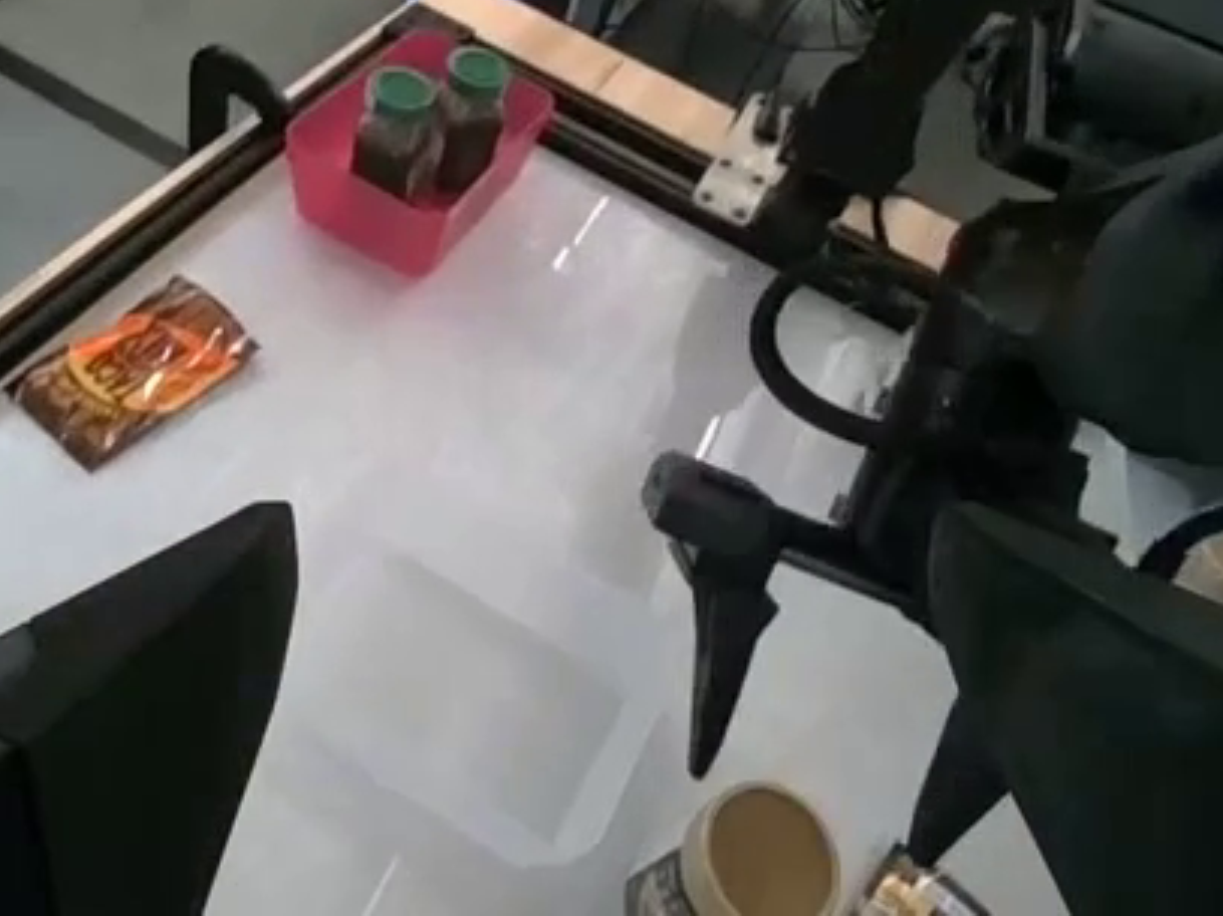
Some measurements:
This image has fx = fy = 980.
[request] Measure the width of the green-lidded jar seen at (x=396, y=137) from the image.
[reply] 2.1 inches
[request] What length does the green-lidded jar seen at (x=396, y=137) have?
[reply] 3.1 inches
